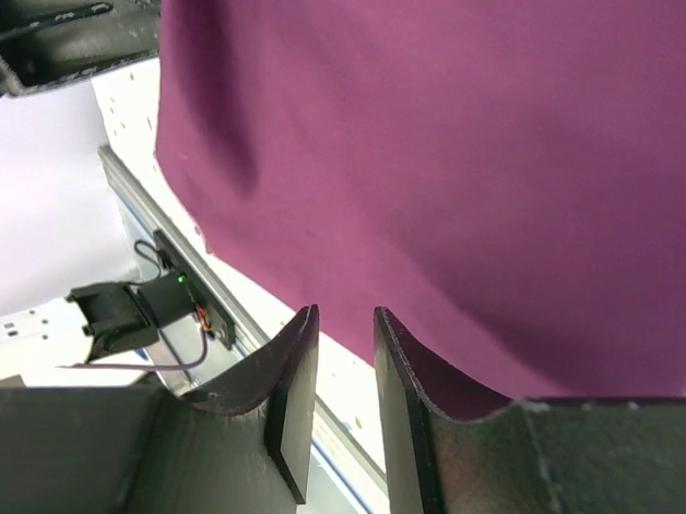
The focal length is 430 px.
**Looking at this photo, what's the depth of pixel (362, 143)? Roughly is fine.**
15cm.

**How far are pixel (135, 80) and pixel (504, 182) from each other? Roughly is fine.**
44cm.

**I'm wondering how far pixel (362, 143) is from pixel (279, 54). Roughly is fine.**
5cm.

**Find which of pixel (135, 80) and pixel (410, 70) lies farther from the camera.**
Pixel (135, 80).

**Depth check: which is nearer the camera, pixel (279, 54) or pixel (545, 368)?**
Pixel (545, 368).

